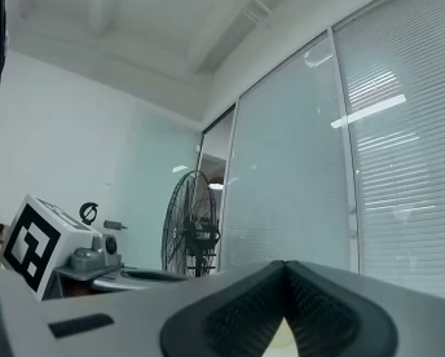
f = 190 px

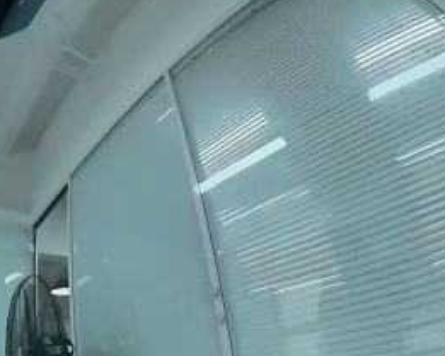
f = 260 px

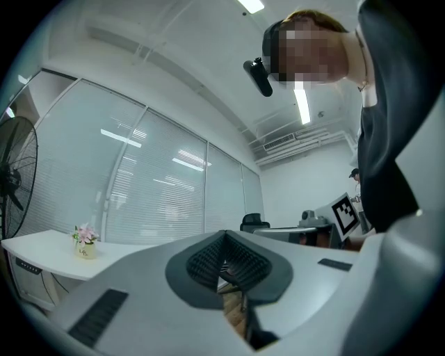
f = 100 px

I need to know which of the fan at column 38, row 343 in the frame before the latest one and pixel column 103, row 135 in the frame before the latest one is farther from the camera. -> Pixel column 103, row 135 in the frame before the latest one is the more distant one.
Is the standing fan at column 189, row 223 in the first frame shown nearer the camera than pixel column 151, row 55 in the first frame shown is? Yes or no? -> Yes.
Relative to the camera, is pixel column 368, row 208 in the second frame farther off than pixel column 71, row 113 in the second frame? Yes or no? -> No.
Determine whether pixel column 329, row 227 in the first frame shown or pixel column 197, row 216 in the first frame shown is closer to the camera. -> Closer: pixel column 329, row 227 in the first frame shown
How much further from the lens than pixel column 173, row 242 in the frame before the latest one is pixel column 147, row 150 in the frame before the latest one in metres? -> Around 0.31 m deeper.
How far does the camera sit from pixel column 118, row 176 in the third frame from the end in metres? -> It's roughly 2.17 m from the lens.
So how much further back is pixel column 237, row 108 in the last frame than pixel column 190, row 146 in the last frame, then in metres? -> Around 0.65 m, I think.
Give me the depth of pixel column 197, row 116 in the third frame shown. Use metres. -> Approximately 1.72 m.
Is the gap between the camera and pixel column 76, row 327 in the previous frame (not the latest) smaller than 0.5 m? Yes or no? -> No.
